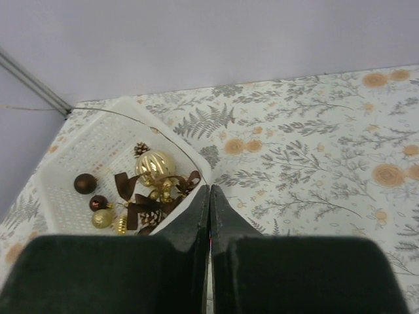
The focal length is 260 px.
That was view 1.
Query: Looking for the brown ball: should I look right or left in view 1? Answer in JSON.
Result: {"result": "left"}
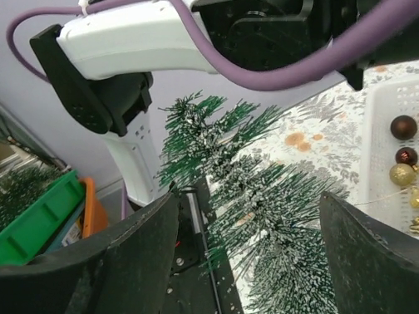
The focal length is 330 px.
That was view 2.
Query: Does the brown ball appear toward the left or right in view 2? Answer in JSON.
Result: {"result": "right"}
